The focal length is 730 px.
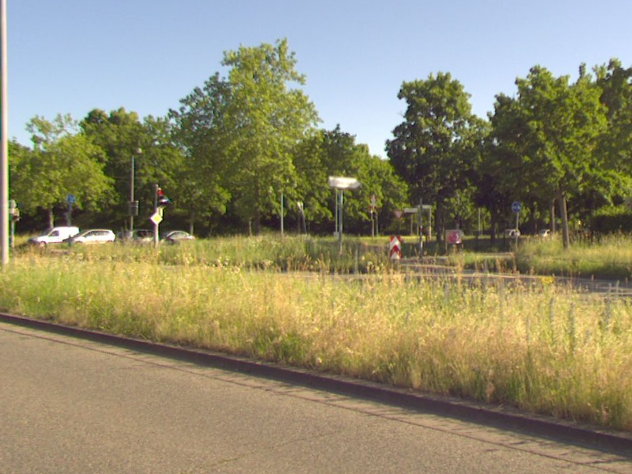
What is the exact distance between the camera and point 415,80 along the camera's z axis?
47.3 m

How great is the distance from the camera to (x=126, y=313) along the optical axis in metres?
10.7

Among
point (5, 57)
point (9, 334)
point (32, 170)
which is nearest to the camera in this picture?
point (9, 334)

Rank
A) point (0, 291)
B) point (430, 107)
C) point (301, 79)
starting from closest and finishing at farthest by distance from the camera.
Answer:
1. point (0, 291)
2. point (301, 79)
3. point (430, 107)

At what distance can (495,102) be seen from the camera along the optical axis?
119 feet

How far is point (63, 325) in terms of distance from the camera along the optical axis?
1127 centimetres

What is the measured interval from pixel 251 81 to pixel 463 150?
14130 mm

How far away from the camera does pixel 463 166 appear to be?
46576 millimetres

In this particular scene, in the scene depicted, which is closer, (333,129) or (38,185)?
(333,129)

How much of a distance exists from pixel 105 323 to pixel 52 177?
201 ft

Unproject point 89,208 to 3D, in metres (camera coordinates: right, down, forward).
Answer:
(-24.37, -3.13, 83.72)

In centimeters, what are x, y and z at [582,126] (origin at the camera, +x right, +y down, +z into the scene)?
(1365, -547, 3552)

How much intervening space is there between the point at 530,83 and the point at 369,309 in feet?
96.5

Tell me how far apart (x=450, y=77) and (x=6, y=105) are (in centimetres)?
3330

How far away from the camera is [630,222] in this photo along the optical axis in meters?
39.4

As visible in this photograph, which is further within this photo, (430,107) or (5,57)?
(430,107)

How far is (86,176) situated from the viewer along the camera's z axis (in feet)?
231

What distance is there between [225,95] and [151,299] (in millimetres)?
40908

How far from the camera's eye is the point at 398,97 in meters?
48.4

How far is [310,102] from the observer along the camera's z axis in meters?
47.2

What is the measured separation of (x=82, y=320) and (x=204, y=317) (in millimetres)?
2897

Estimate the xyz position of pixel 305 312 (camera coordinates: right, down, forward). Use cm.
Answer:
(-9, 83, 839)
